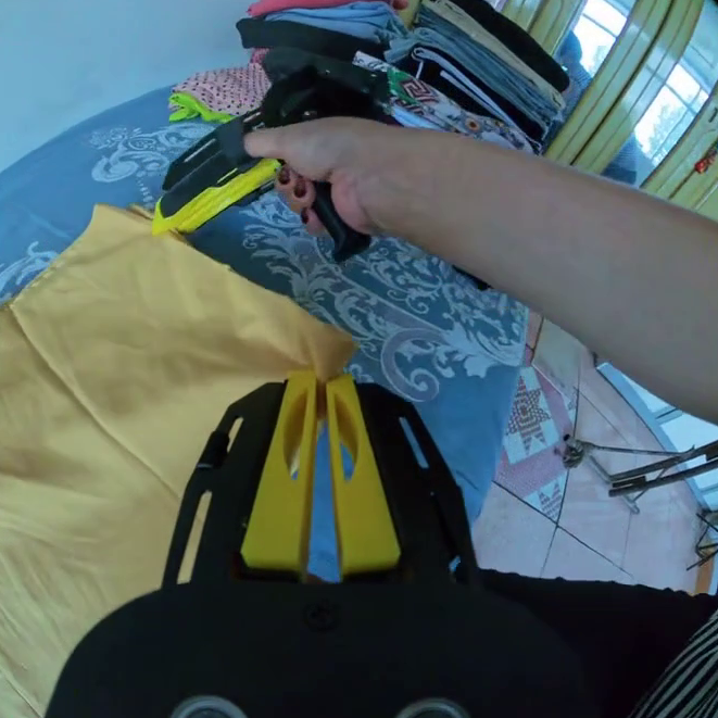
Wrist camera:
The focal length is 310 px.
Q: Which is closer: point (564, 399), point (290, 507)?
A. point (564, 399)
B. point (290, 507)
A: B.
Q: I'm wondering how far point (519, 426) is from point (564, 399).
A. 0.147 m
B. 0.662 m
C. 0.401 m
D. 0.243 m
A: C.
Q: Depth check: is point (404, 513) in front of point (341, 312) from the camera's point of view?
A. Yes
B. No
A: A.
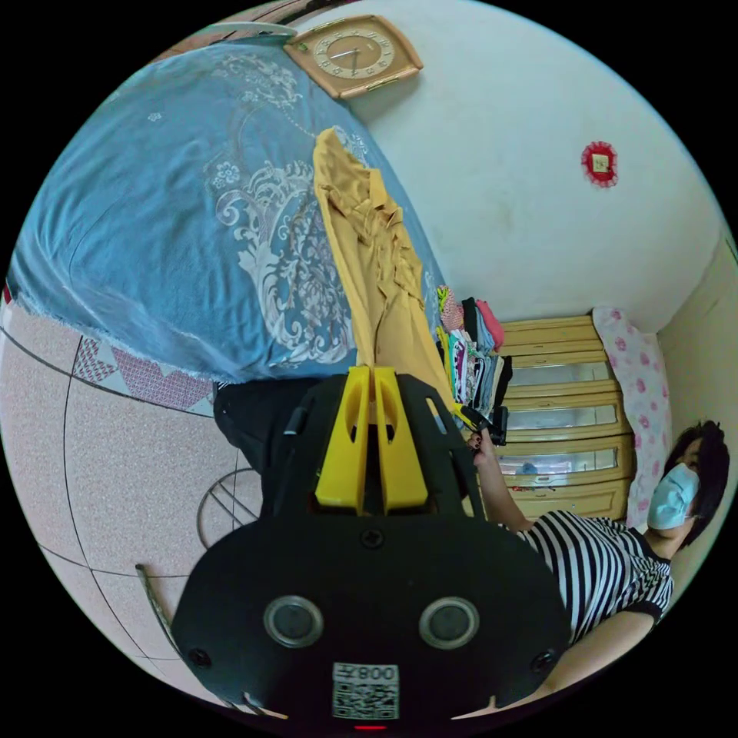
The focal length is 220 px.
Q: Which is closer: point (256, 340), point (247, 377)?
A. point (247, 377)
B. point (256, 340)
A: B.
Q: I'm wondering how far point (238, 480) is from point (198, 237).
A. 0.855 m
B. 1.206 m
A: A.
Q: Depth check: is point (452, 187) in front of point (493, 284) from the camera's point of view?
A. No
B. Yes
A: B.
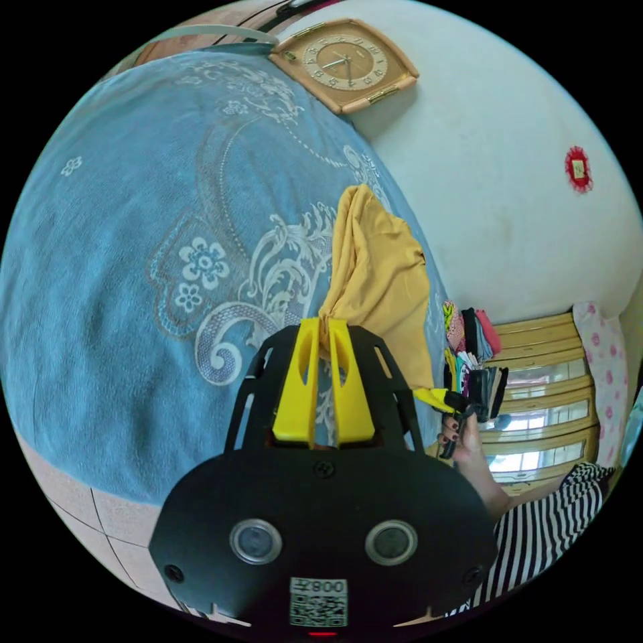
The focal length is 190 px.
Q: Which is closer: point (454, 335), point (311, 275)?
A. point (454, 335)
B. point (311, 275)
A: B.
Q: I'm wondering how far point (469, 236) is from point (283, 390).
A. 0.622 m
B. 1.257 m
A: B.
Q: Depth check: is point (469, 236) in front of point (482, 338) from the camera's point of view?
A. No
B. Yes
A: B.
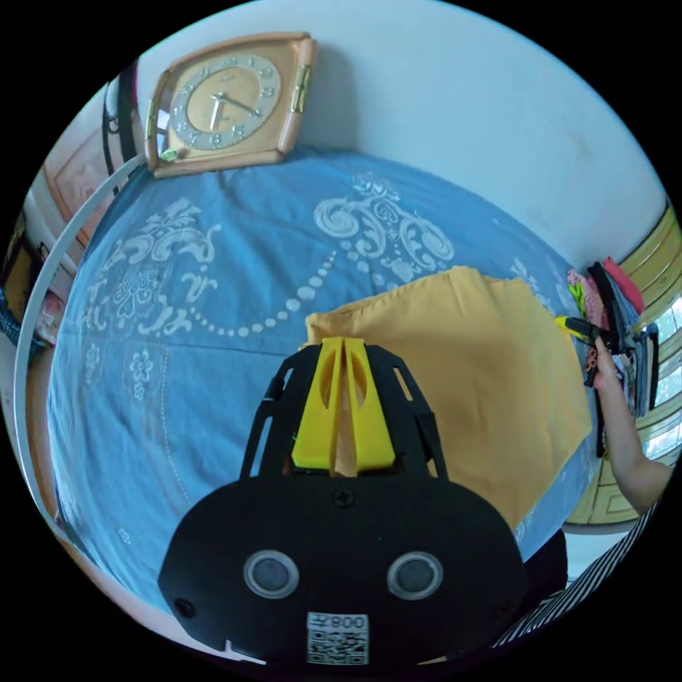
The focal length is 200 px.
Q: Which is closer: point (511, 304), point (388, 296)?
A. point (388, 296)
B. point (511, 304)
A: A.
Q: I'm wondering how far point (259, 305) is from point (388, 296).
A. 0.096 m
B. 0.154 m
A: B.
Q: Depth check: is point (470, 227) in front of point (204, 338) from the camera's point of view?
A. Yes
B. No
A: B.
